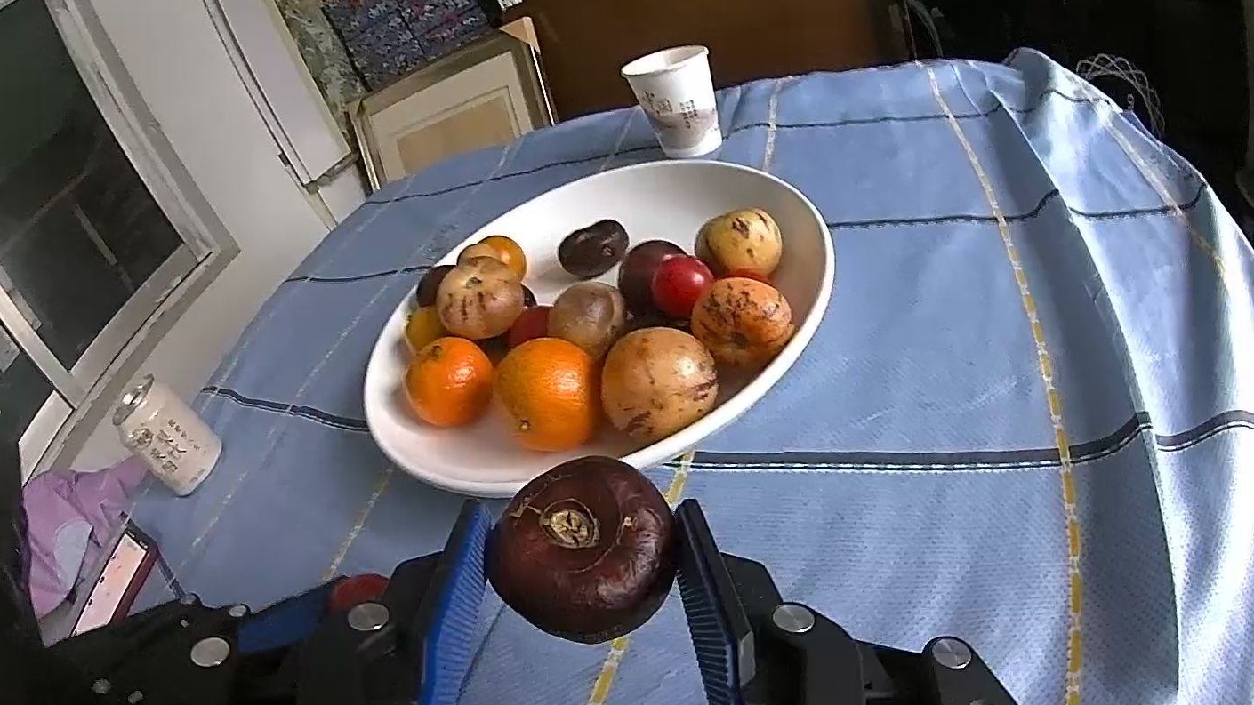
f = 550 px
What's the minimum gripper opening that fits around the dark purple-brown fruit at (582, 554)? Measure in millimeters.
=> 39 mm
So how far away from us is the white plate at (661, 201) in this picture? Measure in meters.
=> 0.344 m
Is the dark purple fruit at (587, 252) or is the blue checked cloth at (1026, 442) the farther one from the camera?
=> the dark purple fruit
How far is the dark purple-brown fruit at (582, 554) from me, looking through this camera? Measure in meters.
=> 0.108 m
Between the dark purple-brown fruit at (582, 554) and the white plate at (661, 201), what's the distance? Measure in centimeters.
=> 28.5 cm
